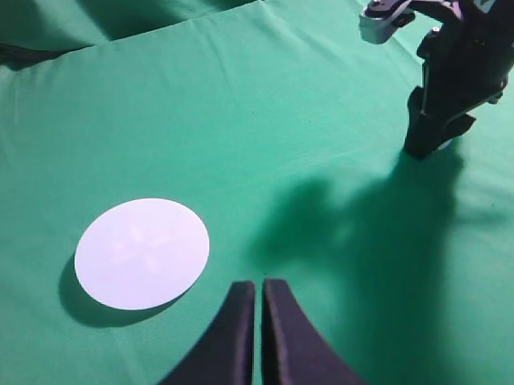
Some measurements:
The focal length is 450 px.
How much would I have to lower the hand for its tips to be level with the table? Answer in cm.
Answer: 21.7 cm.
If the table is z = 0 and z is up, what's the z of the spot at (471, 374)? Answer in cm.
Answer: 0.0 cm.
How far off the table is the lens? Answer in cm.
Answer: 32.8 cm.
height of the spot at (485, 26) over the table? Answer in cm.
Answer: 15.6 cm.
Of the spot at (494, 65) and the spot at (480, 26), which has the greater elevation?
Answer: The spot at (480, 26).
